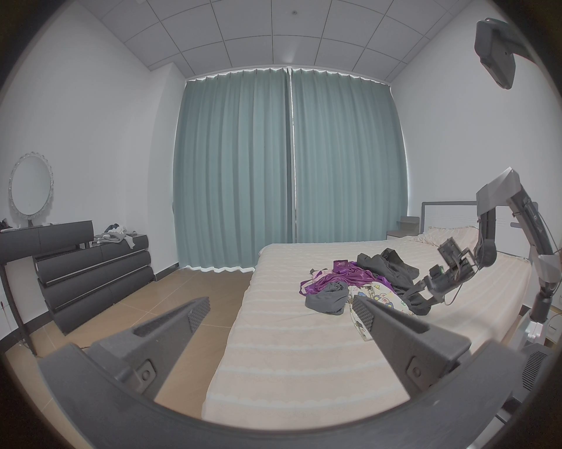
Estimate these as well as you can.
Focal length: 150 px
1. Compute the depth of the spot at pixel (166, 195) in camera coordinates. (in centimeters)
165.7
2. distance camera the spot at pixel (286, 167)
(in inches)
69.1
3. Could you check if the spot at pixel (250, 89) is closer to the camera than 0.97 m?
No.
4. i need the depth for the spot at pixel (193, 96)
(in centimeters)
165.0
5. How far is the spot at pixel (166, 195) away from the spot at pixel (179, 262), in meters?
0.944
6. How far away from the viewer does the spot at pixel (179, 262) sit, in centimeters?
188.3
